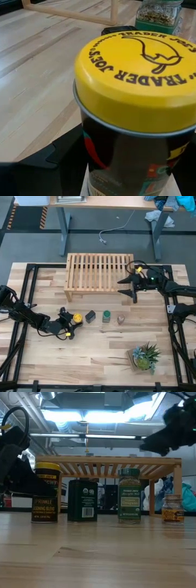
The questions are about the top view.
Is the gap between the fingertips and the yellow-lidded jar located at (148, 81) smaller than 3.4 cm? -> no
